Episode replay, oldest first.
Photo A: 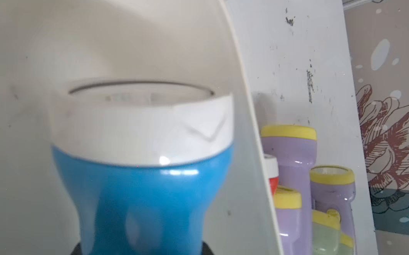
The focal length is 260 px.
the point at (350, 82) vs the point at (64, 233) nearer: The point at (64, 233).
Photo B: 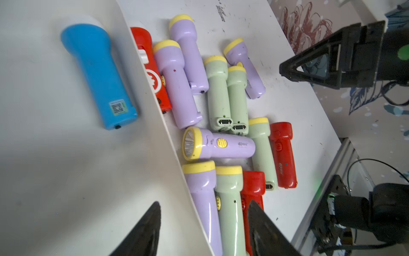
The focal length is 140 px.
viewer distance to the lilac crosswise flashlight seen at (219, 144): 20.5 centimetres.
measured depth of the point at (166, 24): 27.2 centimetres.
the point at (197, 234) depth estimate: 13.6 centimetres.
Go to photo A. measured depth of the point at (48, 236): 10.3 centimetres.
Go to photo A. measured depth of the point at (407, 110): 67.0 centimetres.
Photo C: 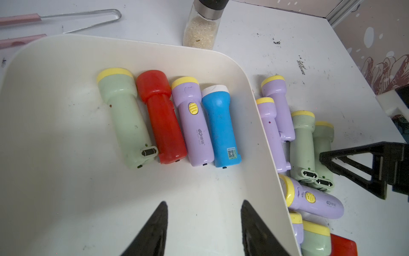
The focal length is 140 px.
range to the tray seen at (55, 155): 17.1 centimetres.
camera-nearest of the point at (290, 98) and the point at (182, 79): The point at (182, 79).
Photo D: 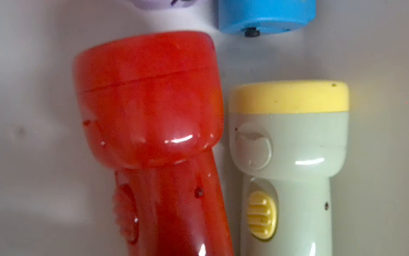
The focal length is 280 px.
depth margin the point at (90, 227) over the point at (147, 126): 3.2 centimetres.
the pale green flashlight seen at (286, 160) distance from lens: 9.8 centimetres.
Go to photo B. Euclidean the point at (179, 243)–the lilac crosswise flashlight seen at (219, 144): 12.8 centimetres.
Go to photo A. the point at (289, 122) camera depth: 34.6 centimetres.
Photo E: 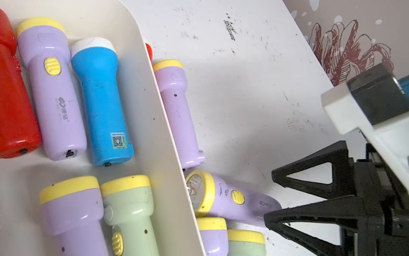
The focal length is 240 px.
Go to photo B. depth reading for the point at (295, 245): 27.2 centimetres.
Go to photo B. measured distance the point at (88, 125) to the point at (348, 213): 49.9 centimetres.
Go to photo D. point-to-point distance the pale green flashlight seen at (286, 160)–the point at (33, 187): 9.0 centimetres.
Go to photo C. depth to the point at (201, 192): 20.6 centimetres.
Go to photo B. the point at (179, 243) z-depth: 18.1 centimetres.
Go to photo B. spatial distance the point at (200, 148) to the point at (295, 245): 27.1 centimetres.
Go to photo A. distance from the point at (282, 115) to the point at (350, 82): 36.9 centimetres.
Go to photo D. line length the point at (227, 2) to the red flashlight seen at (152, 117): 6.1 centimetres.
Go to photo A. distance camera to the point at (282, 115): 32.9 centimetres.
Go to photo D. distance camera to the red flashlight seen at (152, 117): 7.3 centimetres.
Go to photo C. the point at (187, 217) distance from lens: 19.1 centimetres.
